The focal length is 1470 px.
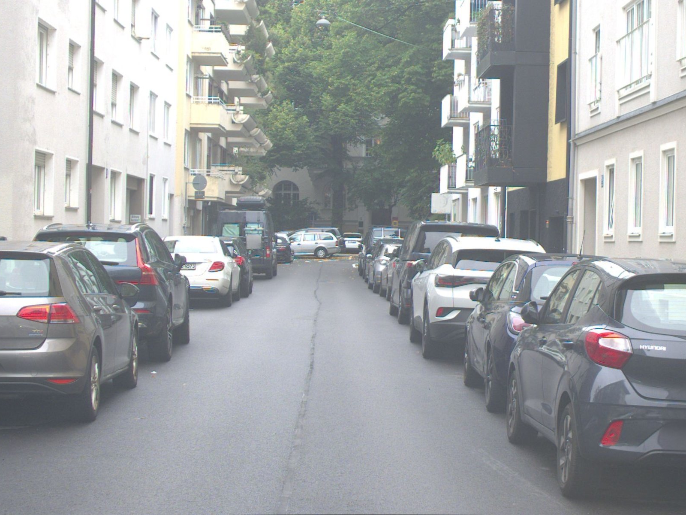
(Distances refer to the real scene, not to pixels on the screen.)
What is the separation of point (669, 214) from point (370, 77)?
140 ft

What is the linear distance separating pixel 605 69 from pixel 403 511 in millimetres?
23479

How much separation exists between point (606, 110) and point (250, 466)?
2186 cm

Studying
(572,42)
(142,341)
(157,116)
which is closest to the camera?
(142,341)

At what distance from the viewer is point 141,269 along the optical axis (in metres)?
16.9

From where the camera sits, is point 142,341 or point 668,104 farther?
point 668,104

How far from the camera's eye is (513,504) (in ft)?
28.7

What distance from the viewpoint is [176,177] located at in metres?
52.4

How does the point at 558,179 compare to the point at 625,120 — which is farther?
the point at 558,179

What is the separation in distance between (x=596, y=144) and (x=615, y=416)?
23687 mm

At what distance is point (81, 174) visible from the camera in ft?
120

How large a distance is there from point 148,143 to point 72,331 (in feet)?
114

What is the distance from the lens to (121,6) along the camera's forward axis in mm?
40465

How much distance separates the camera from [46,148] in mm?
31549

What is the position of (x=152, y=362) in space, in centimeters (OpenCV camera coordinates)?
(-193, 105, 1488)

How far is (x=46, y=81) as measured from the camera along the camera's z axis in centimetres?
3145

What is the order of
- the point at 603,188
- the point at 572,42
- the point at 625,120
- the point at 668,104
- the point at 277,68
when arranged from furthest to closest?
the point at 277,68, the point at 572,42, the point at 603,188, the point at 625,120, the point at 668,104

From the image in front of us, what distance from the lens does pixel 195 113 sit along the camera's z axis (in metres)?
56.4

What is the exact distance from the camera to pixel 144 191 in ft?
158

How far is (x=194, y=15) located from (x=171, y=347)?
132 feet

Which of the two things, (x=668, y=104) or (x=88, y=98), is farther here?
(x=88, y=98)

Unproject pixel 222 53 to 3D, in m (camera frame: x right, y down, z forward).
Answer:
(-4.81, -8.10, 58.73)

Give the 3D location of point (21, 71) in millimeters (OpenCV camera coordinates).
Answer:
(-6529, -3760, 29869)
